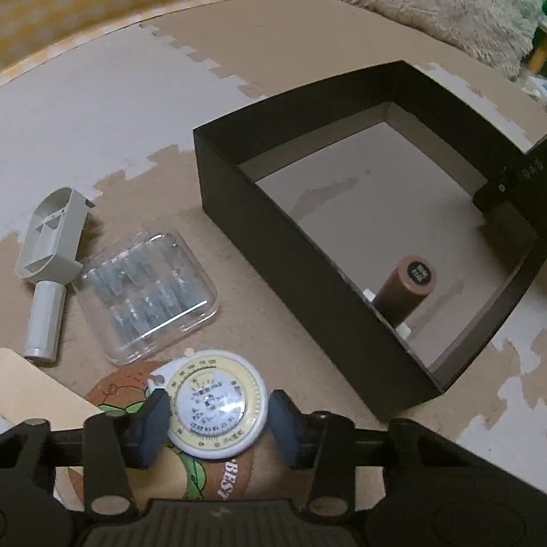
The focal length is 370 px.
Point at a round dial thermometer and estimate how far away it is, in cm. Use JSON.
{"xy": [216, 389], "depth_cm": 16.3}
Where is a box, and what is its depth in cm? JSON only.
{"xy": [328, 179], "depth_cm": 24.4}
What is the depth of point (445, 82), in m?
0.316
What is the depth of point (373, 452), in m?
0.091
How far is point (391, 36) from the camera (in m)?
0.363
